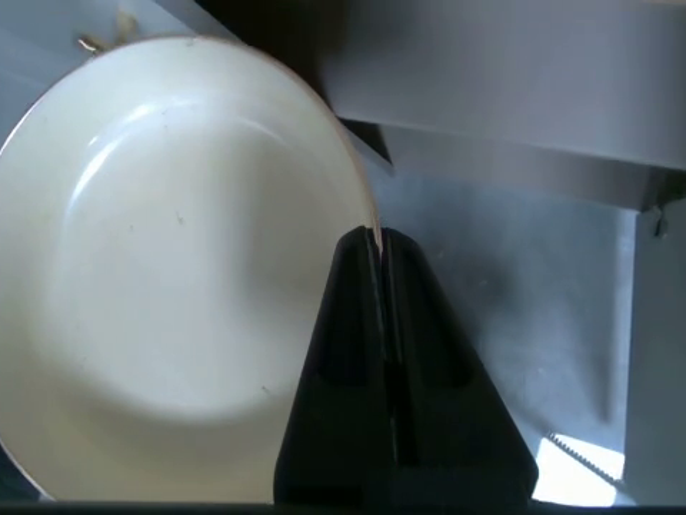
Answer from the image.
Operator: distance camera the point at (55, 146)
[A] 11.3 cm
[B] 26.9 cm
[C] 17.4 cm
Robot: C
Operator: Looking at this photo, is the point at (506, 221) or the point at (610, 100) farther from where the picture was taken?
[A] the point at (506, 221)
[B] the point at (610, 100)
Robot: A
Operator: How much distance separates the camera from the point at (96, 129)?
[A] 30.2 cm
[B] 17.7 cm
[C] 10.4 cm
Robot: B
